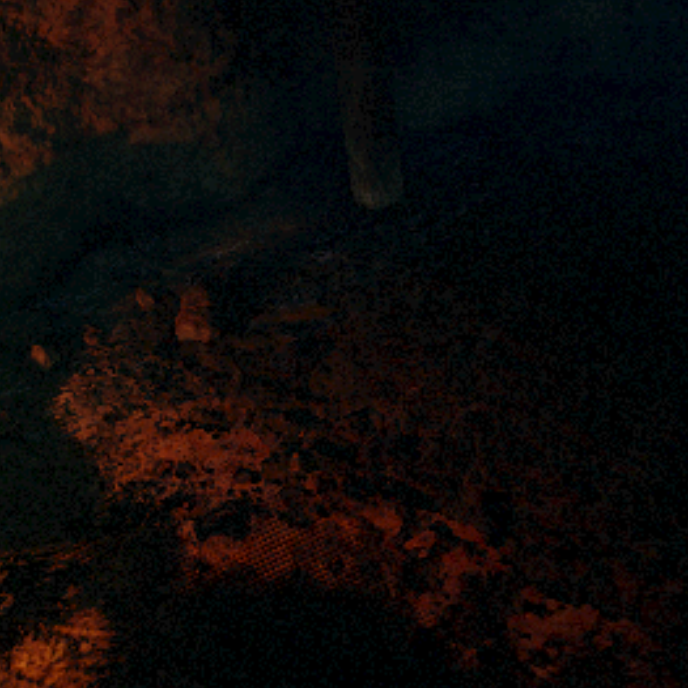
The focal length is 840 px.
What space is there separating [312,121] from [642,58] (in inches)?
85.0

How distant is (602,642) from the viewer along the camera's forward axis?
8.60 feet

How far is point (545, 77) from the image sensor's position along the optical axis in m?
5.73

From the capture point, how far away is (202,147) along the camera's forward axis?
4903mm

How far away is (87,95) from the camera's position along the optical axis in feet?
14.6

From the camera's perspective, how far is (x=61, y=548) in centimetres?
303

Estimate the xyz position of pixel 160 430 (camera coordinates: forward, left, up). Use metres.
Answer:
(3.63, 0.82, -0.37)

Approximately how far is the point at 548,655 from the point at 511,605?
203 mm

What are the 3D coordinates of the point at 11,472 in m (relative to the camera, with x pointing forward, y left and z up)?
(3.51, 1.45, -0.55)

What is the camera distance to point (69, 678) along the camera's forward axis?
7.99 ft

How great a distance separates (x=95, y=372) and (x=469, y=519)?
76.4 inches

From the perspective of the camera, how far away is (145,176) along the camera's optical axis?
4.90 m

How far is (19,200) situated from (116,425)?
1472 millimetres

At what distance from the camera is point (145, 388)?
3852mm

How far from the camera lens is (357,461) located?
3.37m

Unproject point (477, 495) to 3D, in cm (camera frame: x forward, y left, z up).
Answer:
(312, -45, -53)

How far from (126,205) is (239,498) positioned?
95.2 inches

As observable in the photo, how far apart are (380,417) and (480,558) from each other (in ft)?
2.63
